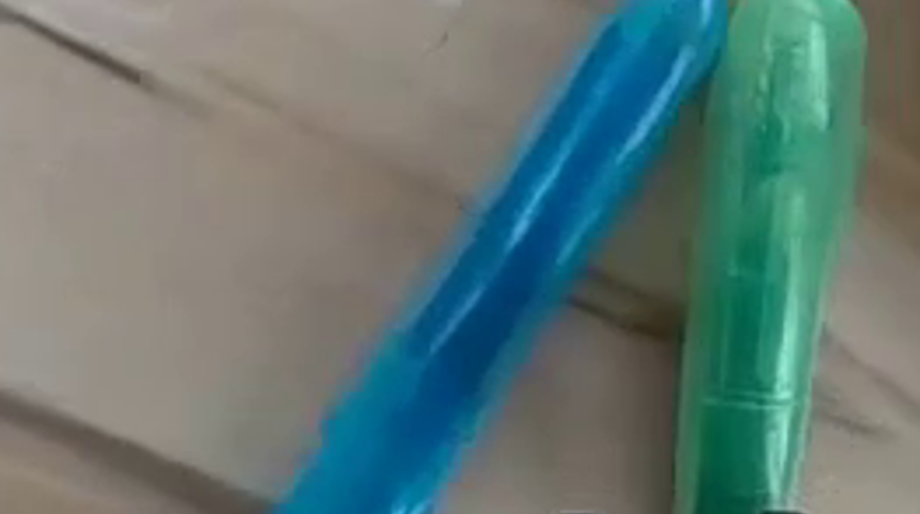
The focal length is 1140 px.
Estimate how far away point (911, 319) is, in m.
0.118
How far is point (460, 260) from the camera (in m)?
0.107
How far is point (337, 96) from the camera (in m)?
0.101
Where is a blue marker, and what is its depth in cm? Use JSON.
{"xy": [460, 365], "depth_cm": 10.7}
